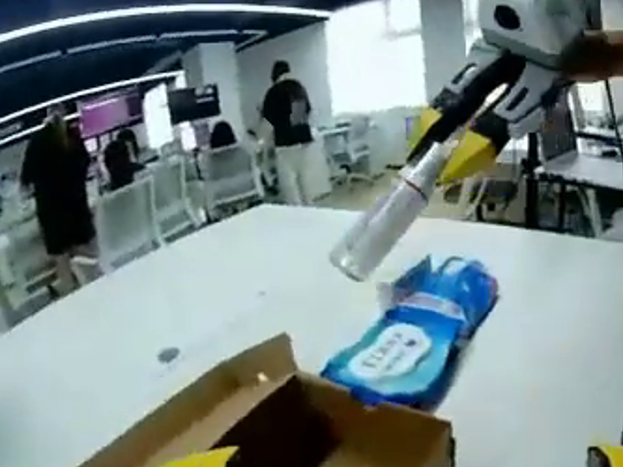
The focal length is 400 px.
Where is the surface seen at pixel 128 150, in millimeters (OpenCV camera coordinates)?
(-1396, -629, 2689)

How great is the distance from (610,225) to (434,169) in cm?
194.1

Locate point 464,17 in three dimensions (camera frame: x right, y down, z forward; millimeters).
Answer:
(1782, -2900, 4355)

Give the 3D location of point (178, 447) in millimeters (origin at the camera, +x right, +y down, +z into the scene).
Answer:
(-159, 220, 370)

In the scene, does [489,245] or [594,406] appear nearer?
[594,406]

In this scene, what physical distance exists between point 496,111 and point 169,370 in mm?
531

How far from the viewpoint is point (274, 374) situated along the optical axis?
15.10 inches

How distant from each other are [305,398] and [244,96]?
7.36 meters

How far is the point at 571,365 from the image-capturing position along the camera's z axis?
1.220 ft

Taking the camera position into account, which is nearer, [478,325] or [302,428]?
[302,428]

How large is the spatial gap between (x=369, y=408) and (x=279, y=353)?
0.365 ft

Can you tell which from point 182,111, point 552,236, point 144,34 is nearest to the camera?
point 552,236

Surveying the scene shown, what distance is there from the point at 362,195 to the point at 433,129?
4299 millimetres

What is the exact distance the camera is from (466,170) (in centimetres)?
26.7

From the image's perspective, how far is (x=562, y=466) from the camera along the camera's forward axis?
25.3 centimetres

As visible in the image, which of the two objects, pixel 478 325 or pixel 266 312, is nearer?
pixel 478 325

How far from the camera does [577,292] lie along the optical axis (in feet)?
1.68

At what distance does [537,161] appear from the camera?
99.6cm

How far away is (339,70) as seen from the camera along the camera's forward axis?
228.10 inches

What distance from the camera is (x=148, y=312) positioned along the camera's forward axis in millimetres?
739

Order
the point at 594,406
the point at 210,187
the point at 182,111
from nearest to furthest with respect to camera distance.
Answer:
the point at 594,406, the point at 210,187, the point at 182,111

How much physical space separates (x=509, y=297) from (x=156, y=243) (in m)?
2.20

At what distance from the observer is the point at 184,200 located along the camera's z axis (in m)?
2.81
